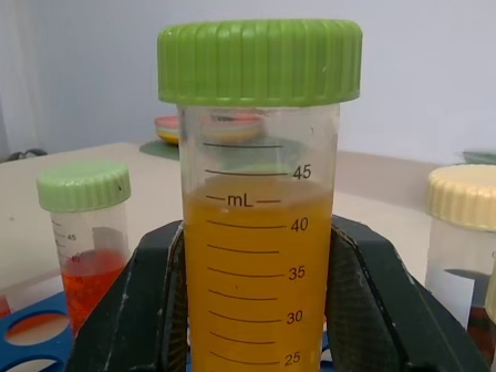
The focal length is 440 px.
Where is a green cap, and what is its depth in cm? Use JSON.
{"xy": [234, 63], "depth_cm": 6.4}
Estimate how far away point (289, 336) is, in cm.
8.0
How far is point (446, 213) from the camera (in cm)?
14.5
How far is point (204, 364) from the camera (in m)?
0.087
